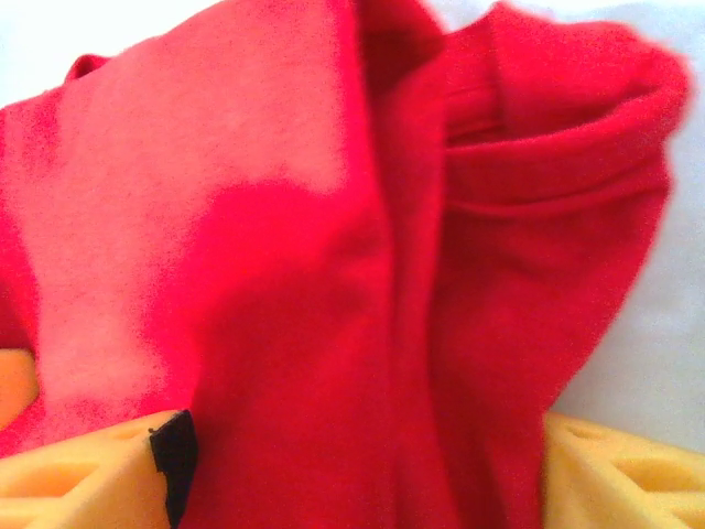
At what distance from the camera does point 621,28 appear?
8.9 cm
Does the camera see point 459,197 at a greater distance than point 41,71? Return a boolean.
false
How much distance lies between point 387,157 and point 18,479, point to point?
8.6 cm
Which one's nearer, point 18,479 or point 22,86?
point 18,479
Please report the distance between the lens and point 649,149.
8.1 cm
